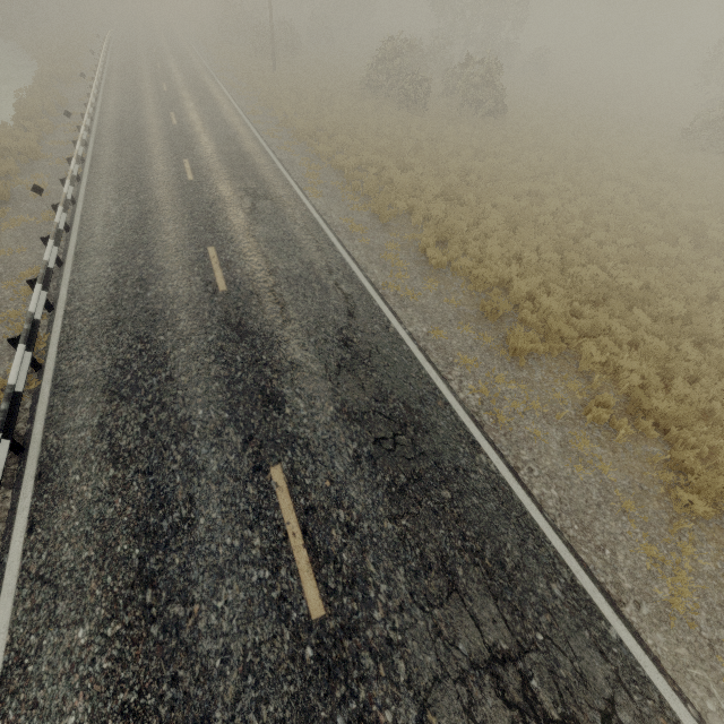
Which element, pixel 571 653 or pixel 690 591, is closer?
pixel 571 653

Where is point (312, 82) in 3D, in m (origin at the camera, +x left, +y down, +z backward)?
(3.69, -20.98, -27.12)

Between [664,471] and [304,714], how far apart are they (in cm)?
684

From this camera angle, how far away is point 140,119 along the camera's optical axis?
18453 millimetres

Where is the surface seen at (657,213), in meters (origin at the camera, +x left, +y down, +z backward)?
(-11.78, -5.92, -14.41)

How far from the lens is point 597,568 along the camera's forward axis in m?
5.42

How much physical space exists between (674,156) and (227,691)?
89.4ft

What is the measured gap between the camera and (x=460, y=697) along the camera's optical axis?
13.7 ft

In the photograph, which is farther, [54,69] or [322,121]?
[54,69]

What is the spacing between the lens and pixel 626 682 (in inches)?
174

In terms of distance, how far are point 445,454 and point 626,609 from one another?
3183 mm

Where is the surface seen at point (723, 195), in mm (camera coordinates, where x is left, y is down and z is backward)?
(-15507, -7159, -15531)

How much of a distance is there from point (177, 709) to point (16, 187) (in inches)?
676

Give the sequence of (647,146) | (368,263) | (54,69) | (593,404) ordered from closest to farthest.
(593,404) < (368,263) < (647,146) < (54,69)

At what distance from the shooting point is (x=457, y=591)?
16.2 ft

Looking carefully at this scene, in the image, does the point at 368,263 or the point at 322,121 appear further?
the point at 322,121

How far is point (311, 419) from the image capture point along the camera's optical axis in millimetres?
6664

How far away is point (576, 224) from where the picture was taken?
13.0m

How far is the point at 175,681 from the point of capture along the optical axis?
416cm

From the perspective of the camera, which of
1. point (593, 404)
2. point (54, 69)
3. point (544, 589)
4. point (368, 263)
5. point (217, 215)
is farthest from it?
point (54, 69)

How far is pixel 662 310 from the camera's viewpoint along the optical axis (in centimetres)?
970

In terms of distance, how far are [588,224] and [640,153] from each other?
1013 centimetres

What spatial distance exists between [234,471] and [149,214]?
9.94 meters
